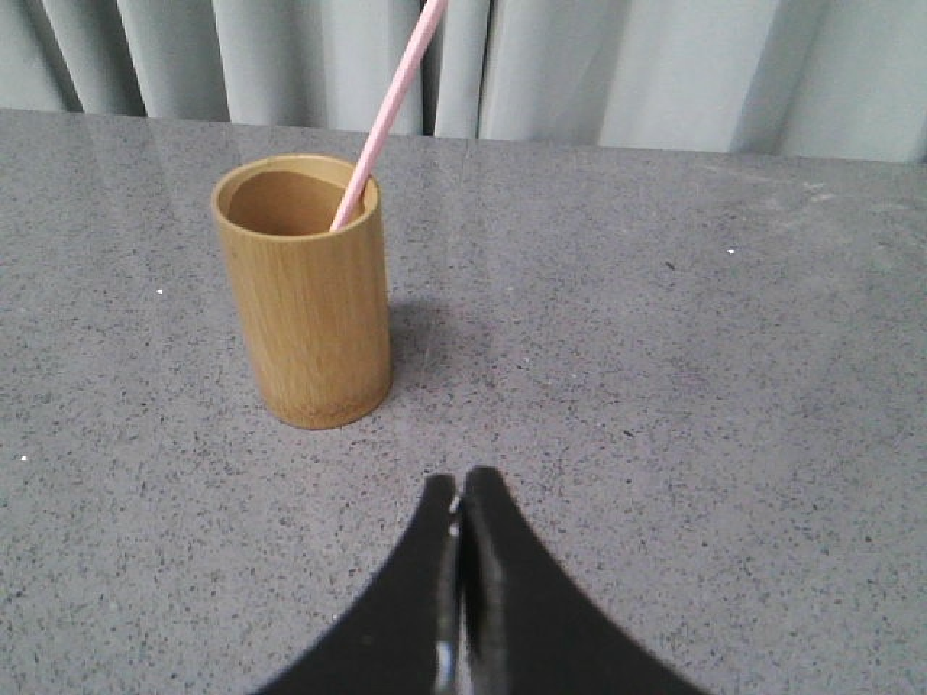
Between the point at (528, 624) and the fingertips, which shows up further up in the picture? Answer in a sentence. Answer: The fingertips are further up in the picture.
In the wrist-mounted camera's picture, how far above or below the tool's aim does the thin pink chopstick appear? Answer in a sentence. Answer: In the end effector's frame, the thin pink chopstick's up/down displacement from the approach line is 5 cm up.
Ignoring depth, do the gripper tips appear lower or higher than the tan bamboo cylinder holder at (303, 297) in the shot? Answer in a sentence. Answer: In the shot, the gripper tips appear lower than the tan bamboo cylinder holder at (303, 297).
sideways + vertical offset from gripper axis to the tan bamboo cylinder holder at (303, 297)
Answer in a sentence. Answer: It's 8 cm left and 3 cm down in the gripper's frame.
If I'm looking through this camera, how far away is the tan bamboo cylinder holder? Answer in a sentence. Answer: The tan bamboo cylinder holder has a depth from the camera of 34 cm.
